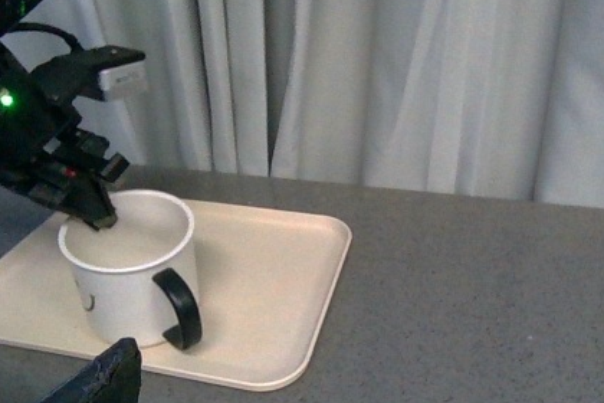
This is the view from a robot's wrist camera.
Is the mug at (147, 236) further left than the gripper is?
Yep
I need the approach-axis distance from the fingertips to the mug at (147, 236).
Something like 32.3 cm.
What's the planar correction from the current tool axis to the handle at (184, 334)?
Shift 11.3 cm to the left and 19.7 cm down.
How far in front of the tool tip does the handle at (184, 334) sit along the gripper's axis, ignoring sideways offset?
23.8 cm or so.
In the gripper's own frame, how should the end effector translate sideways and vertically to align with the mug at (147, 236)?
The alignment correction needed for the mug at (147, 236) in gripper coordinates is 15.8 cm to the left and 16.8 cm down.
